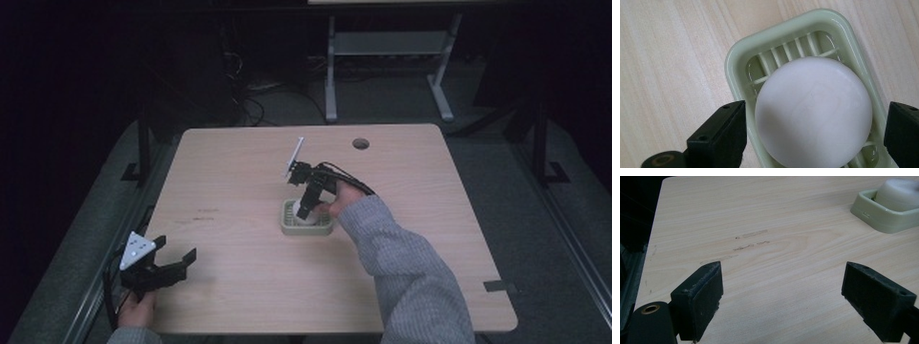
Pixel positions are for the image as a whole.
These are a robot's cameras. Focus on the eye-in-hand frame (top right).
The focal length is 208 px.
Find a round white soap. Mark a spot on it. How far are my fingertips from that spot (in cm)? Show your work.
Where the fingertips would meet: pixel (811, 110), depth ≈ 11.2 cm
Round white soap: pixel (813, 114), depth ≈ 11.0 cm
Ahead = object depth - fingertip depth = 11.0 - 11.2 = -0.2 cm
Right of the fingertips ≈ 0.1 cm
Down from the fingertips ≈ 0.2 cm
Total distance = sqrt(ahead^2 + right^2 + down^2) = sqrt((-0.2)^2 + 0.1^2 + 0.2^2) = 0.3 cm
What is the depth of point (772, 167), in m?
0.133
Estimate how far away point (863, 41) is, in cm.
16.1
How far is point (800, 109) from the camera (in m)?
0.110
